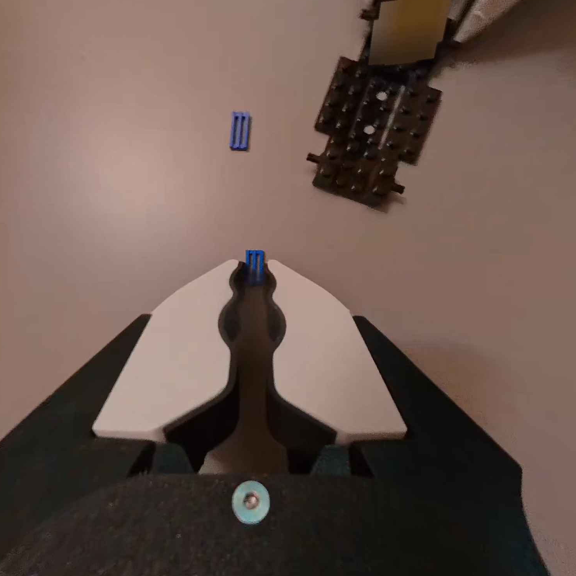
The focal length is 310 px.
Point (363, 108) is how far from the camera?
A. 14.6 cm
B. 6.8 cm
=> A. 14.6 cm
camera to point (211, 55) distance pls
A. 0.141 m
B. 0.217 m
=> A. 0.141 m
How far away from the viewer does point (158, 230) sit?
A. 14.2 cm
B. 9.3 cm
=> A. 14.2 cm
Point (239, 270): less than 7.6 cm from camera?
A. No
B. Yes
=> A. No
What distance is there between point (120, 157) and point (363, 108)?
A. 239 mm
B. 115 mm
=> B. 115 mm
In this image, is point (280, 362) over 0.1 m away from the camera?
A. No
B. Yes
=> A. No
